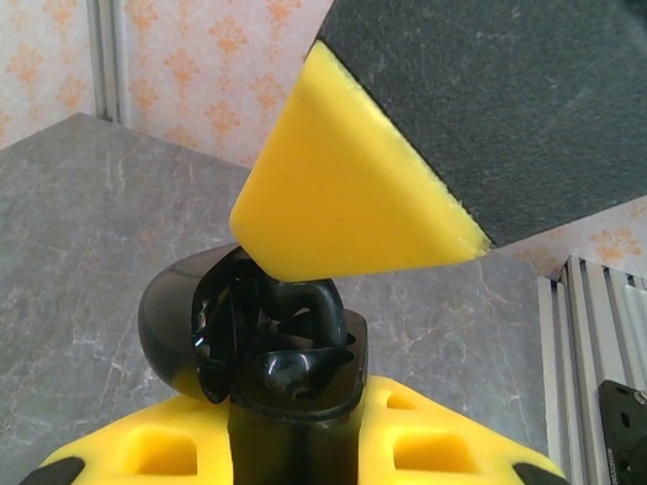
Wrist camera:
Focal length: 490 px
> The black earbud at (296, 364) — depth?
3.2 in
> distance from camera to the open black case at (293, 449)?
2.6 in
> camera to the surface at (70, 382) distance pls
14.9 in
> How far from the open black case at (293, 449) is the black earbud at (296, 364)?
0.6 in
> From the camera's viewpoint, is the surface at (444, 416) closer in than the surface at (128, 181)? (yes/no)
Yes
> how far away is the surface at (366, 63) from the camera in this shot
2.2 in
